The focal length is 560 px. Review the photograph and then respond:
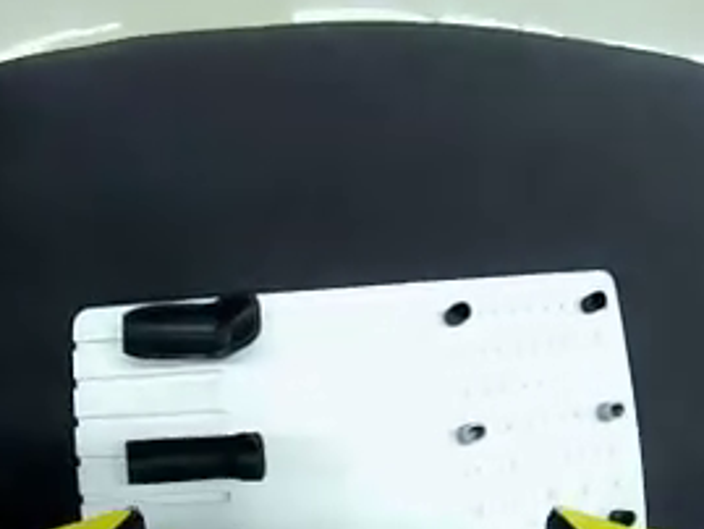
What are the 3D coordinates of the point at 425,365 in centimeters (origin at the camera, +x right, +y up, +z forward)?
(3.6, -5.0, 27.0)

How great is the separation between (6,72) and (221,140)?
185 mm

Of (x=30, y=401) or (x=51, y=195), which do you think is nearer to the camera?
(x=30, y=401)

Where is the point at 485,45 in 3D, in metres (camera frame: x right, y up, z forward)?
(0.090, 0.152, 0.352)

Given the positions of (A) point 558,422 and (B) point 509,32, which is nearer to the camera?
(A) point 558,422

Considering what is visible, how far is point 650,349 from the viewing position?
287 millimetres

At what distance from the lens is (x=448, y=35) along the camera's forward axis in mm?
353

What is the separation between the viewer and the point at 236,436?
0.730 feet

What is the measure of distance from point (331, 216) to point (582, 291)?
5.68 inches

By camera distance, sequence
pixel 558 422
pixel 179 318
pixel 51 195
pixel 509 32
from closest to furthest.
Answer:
pixel 179 318
pixel 558 422
pixel 51 195
pixel 509 32

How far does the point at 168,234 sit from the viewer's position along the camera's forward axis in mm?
289

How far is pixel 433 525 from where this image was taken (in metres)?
0.24

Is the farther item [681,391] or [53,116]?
[53,116]

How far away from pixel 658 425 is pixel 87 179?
360 mm

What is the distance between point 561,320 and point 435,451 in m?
0.10

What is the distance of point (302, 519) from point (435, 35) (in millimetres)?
308

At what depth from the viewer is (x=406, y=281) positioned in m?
0.29

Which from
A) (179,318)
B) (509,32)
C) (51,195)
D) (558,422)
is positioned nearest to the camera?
(179,318)

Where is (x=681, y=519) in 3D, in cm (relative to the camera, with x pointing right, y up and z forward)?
(19.3, -14.3, 25.5)

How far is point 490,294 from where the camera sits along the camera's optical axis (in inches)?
11.19

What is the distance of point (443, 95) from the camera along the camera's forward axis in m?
0.33

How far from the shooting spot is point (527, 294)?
28.6cm

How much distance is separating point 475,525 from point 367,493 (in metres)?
0.06
